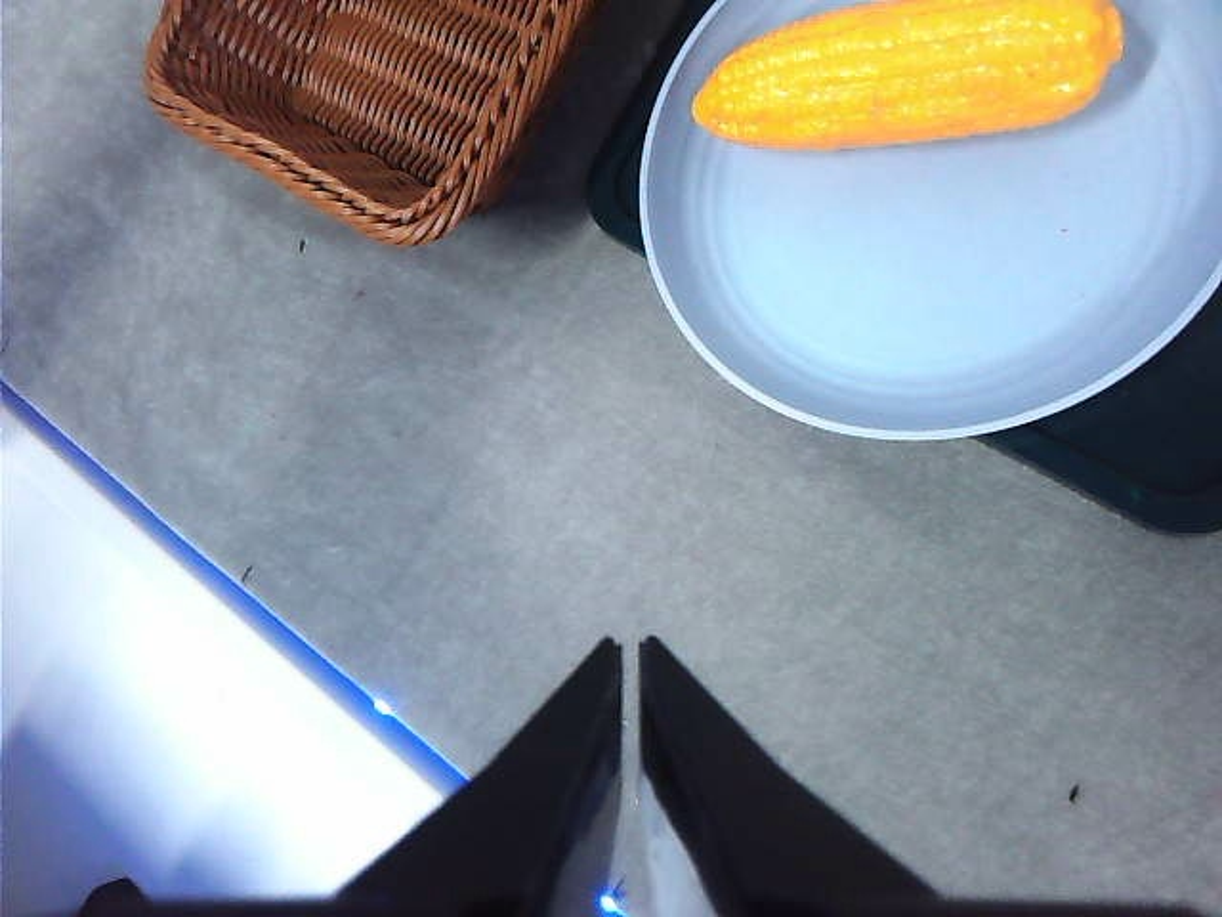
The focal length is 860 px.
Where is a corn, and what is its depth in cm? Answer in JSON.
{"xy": [907, 73], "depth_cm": 28.3}
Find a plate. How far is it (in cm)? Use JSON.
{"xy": [917, 287], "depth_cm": 30.9}
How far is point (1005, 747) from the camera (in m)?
0.284
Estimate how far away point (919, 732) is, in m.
0.293
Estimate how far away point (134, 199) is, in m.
0.467
